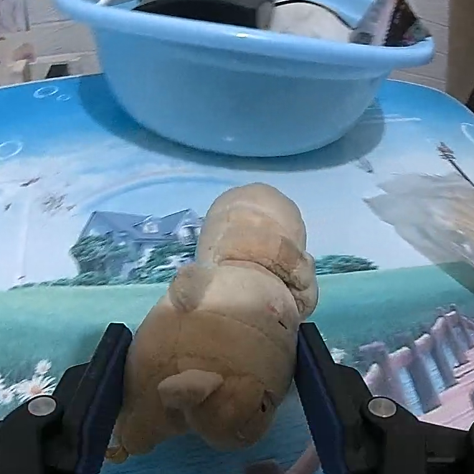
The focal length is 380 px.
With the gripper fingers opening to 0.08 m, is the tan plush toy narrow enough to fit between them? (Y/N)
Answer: Y
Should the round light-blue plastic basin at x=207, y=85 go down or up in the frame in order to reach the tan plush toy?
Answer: Down
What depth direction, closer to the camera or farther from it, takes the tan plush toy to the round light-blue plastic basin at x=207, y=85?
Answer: Farther
